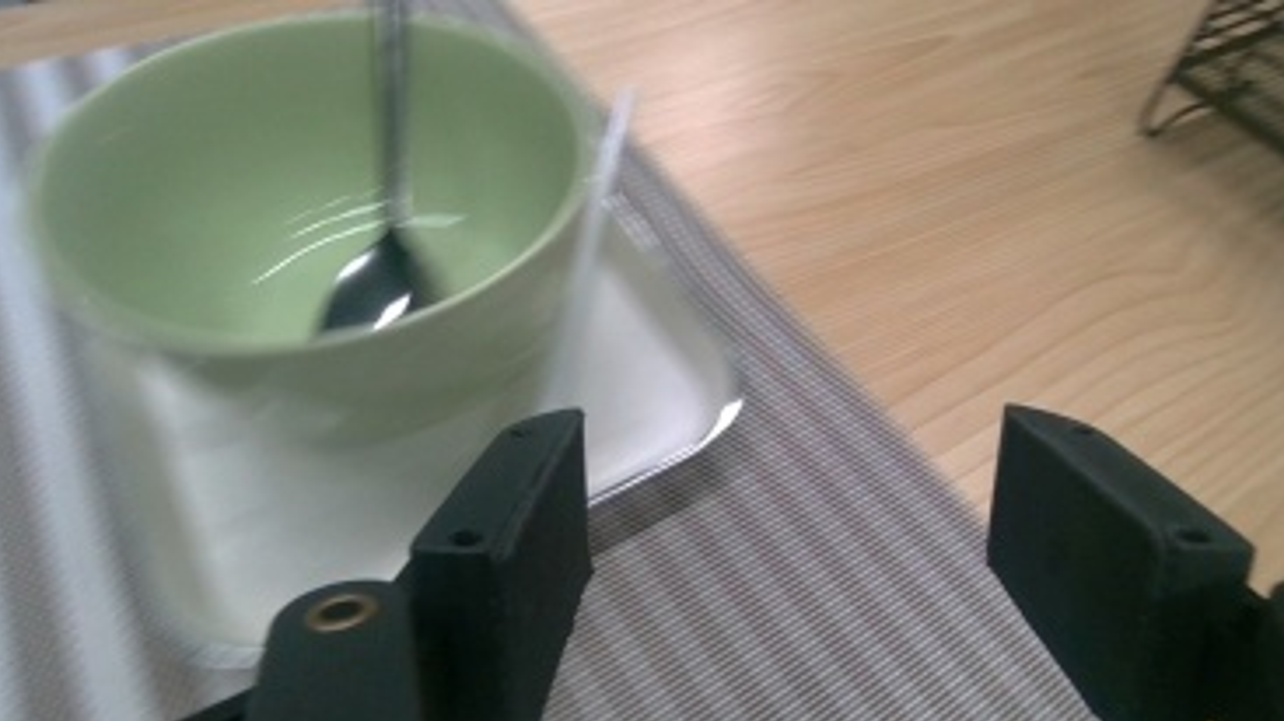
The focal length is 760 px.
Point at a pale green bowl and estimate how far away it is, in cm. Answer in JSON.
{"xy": [204, 169], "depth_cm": 19.7}
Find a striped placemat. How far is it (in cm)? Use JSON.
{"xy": [813, 691], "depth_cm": 18.2}
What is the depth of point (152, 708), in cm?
16.6
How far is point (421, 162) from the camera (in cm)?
22.7
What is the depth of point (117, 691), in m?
0.167
